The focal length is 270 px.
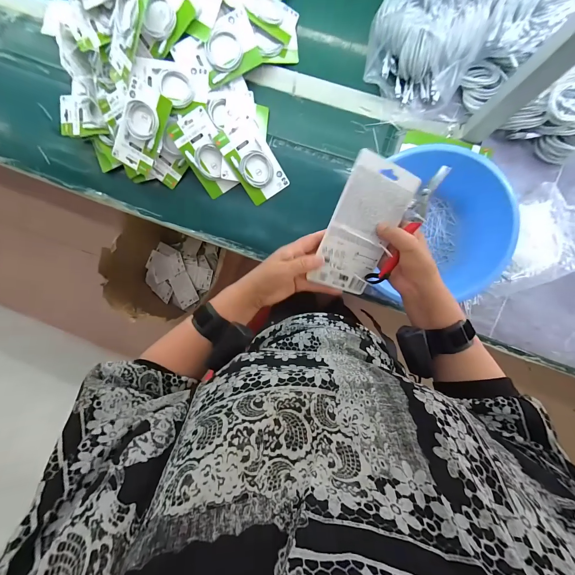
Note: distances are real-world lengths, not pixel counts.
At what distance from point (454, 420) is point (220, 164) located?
687 mm

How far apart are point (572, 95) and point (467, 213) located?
257mm

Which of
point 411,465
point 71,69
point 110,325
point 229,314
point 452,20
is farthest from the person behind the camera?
point 110,325

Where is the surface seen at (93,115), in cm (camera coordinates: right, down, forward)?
(-48.6, -43.2, 67.6)

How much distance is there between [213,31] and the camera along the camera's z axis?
0.590 metres

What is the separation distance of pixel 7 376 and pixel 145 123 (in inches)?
67.34

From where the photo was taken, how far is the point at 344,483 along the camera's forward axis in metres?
0.185

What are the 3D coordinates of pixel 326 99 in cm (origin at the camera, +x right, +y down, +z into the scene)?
(9.4, -45.5, 65.1)

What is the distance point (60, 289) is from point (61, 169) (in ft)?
5.887

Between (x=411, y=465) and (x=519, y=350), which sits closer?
(x=411, y=465)

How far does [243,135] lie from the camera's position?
637mm

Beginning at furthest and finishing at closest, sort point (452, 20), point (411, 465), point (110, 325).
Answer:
1. point (110, 325)
2. point (452, 20)
3. point (411, 465)

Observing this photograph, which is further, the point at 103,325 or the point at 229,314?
the point at 103,325

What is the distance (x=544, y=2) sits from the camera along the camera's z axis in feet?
1.653

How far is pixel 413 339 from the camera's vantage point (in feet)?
1.151

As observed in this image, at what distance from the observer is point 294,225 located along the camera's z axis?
26.67 inches

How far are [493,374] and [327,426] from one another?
275mm

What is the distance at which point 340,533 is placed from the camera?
169mm

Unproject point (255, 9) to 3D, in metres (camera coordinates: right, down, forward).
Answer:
(-0.071, -0.620, 0.600)

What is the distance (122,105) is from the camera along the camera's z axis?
2.097 ft

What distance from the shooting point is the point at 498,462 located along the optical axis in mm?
200

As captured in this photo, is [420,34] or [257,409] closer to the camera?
[257,409]

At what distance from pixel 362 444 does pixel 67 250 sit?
99.15 inches
